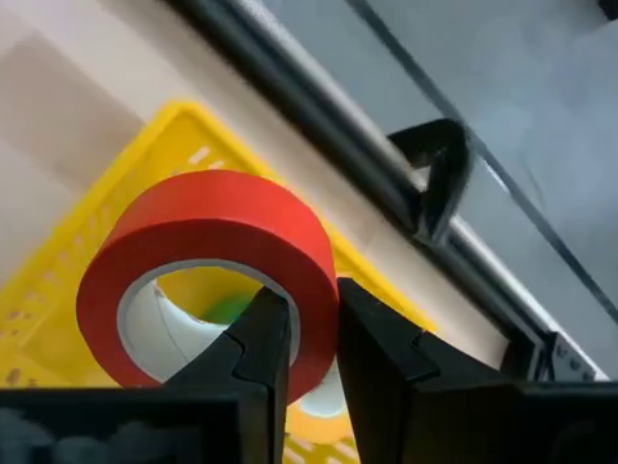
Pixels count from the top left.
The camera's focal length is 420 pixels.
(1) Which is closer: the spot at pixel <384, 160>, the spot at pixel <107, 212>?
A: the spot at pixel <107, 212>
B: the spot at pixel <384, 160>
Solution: A
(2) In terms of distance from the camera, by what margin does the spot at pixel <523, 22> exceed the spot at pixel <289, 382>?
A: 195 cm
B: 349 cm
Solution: A
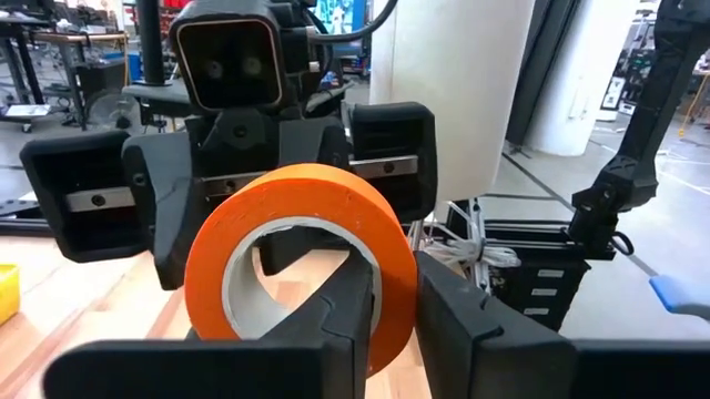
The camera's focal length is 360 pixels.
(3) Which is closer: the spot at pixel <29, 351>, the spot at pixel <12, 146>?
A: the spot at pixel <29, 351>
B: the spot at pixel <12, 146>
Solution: A
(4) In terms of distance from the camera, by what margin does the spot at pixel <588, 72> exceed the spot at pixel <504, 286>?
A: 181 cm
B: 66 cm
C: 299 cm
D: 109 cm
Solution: C
